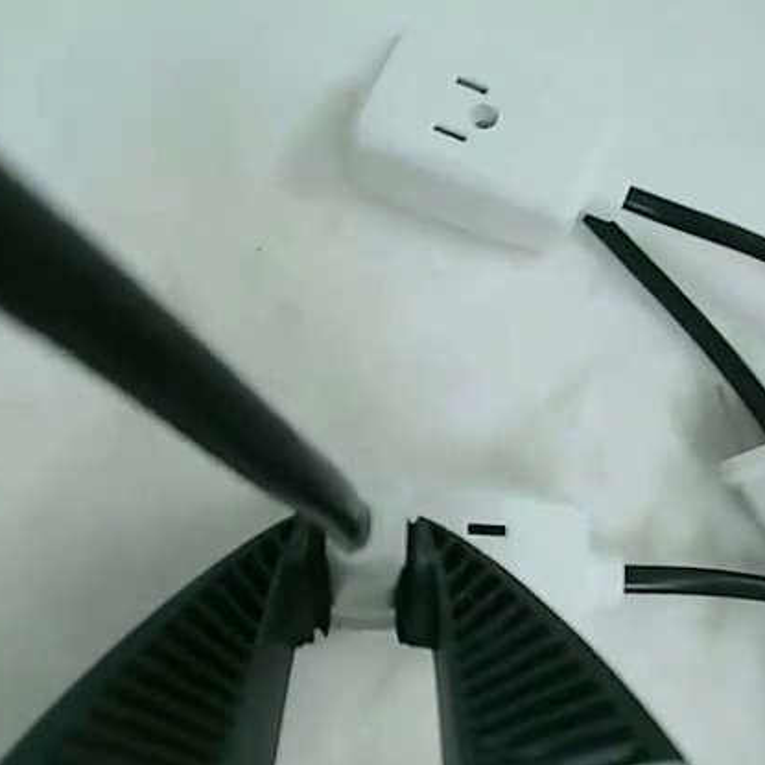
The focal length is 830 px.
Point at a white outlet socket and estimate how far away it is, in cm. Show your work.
Pixel: (474, 137)
Edge pixels: (365, 102), (601, 169)
Apparent size = √((601 − 365)² + (169 − 102)²) = 245 px
Actual size ≈ 4.7 cm
Depth = focal length × actual size / apparent size = 830 × 4.7 / 245 = 15.9 cm
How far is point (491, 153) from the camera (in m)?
0.16
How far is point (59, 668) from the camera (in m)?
0.15
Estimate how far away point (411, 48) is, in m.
0.16
